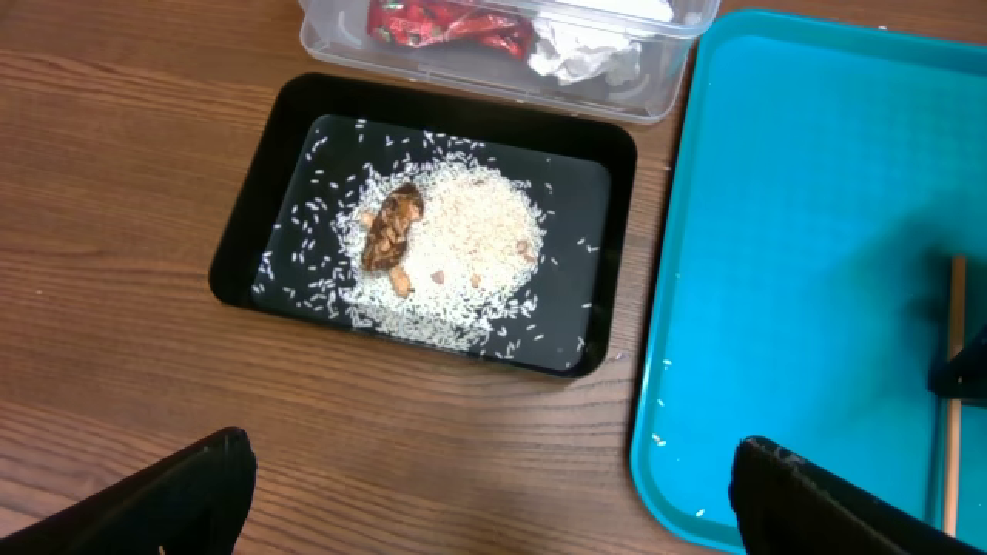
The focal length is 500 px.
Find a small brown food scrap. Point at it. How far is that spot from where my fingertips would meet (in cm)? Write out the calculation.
Where the fingertips would meet: at (490, 456), depth: about 9.5 cm
Small brown food scrap: at (403, 208), depth: about 36.7 cm
Ahead = object depth - fingertip depth = 36.7 - 9.5 = 27.2 cm
Right of the fingertips: about -6.6 cm
Down from the fingertips: about -8.5 cm
Total distance = sqrt(ahead^2 + right^2 + down^2) = sqrt(27.2^2 + (-6.6)^2 + (-8.5)^2) = 29.3 cm
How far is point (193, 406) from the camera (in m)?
0.348
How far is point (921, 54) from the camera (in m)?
0.402
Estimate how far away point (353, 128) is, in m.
0.404
